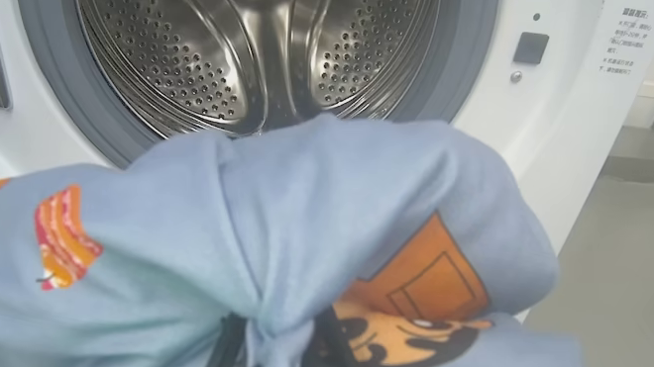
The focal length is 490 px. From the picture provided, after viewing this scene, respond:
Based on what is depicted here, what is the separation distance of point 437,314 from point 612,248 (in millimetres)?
1061

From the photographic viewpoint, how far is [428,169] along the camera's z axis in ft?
0.32

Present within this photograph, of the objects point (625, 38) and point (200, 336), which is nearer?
point (200, 336)

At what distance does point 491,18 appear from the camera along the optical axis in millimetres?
358

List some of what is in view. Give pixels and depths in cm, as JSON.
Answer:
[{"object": "bunched light-blue garment", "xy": [256, 247], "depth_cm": 9.2}]

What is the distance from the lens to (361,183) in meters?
0.10

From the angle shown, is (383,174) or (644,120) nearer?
(383,174)

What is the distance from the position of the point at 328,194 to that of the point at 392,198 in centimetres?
1.2

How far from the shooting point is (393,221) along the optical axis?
9.6 cm

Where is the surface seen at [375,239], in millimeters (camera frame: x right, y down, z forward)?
(9, 11, 94)

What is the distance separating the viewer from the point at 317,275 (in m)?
0.09

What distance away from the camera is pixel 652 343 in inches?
30.48

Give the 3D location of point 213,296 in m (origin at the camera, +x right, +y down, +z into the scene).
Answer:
(-0.021, 0.021, 0.088)

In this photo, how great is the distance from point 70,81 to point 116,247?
29.5cm

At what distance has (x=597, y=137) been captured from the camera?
0.40 metres

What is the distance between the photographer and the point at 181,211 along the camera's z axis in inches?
3.74

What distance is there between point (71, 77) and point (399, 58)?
9.55 inches

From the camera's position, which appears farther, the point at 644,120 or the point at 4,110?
the point at 644,120
